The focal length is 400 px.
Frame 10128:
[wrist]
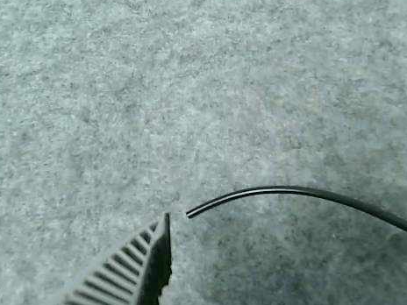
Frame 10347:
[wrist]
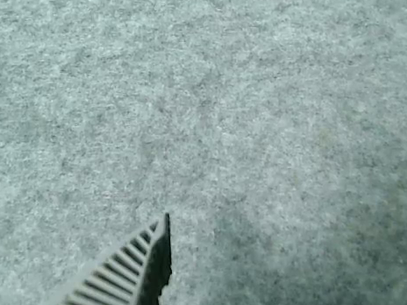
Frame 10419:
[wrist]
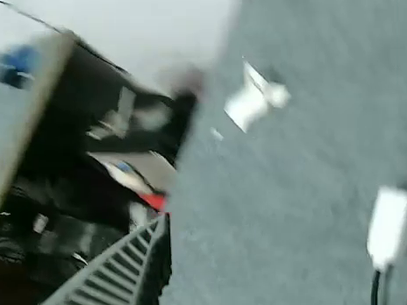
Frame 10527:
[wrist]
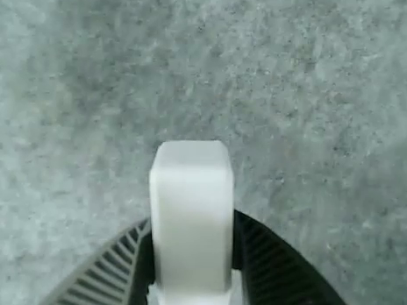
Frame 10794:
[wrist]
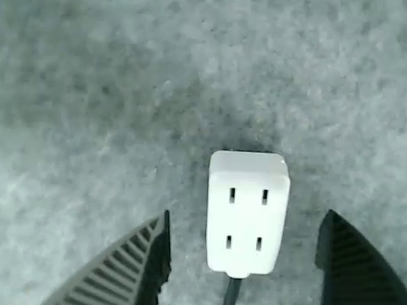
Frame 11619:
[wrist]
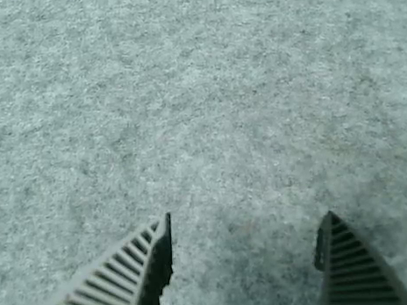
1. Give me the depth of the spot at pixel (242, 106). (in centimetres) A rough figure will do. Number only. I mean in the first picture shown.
19
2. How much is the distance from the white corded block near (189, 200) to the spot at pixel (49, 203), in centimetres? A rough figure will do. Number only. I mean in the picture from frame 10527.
12
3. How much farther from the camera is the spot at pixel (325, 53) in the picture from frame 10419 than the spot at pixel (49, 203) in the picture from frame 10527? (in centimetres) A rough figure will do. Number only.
20
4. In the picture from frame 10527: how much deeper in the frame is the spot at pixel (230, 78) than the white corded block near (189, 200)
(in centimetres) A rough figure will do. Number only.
6
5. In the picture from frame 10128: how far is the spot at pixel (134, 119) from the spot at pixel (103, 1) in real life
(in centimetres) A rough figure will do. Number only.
8
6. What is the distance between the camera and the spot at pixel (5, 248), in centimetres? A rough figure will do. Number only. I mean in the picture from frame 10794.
19
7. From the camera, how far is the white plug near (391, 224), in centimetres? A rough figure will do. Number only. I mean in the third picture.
27
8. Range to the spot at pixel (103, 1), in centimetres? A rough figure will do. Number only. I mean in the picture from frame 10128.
23
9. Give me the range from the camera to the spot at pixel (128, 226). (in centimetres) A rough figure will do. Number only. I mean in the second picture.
18
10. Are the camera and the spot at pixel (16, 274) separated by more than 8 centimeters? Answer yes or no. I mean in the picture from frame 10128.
Yes.
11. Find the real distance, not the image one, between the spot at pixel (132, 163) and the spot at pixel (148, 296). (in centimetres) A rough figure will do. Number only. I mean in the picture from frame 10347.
10
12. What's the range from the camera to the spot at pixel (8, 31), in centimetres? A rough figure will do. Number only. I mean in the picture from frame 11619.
28
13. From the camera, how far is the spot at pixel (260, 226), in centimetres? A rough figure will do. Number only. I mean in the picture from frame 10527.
12
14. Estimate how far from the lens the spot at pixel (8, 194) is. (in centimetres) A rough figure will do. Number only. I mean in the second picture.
19
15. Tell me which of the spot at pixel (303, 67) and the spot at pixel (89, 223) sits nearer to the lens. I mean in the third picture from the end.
spot at pixel (303, 67)
